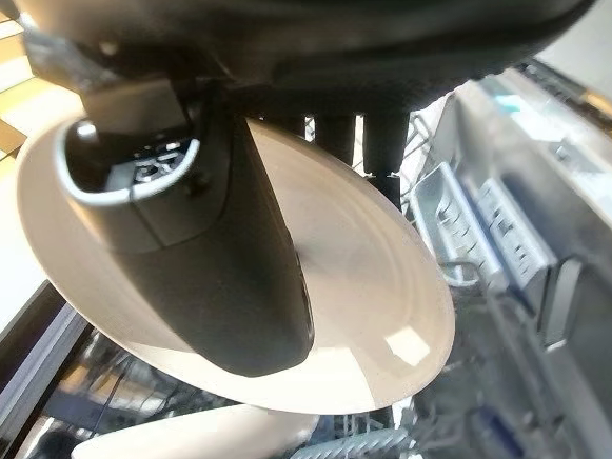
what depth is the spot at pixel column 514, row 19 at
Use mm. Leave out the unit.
48

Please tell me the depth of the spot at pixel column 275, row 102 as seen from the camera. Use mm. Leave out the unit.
63

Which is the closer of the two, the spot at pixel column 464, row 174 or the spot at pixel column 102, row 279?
spot at pixel column 102, row 279

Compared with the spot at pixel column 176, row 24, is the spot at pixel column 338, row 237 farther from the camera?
yes

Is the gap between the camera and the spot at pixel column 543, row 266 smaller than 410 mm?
yes

